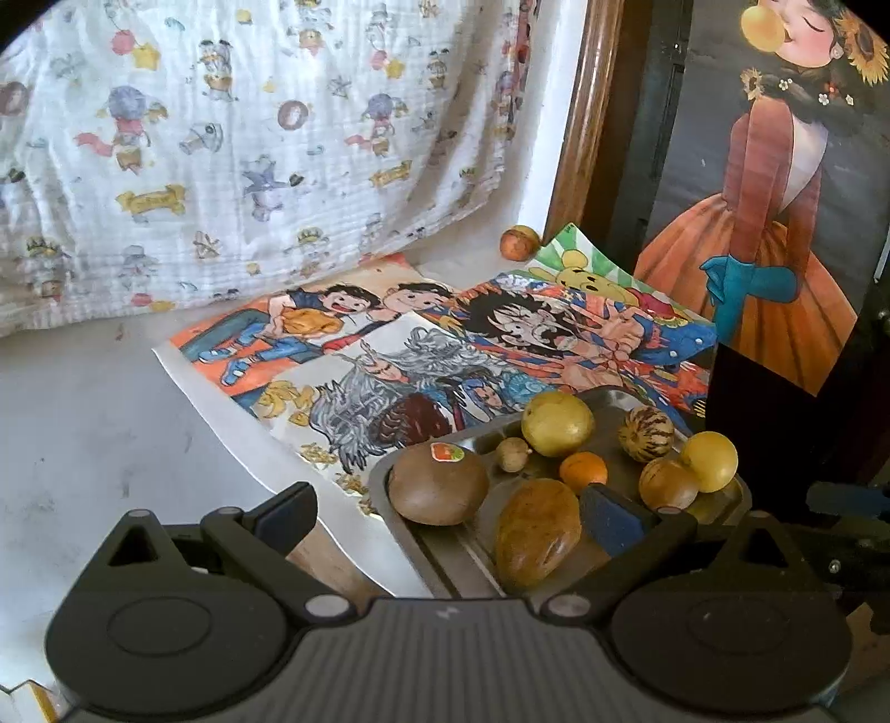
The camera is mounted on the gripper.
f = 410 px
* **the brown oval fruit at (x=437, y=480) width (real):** 0.062 m
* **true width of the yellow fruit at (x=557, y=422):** 0.055 m
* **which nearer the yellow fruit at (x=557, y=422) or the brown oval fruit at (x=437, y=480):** The brown oval fruit
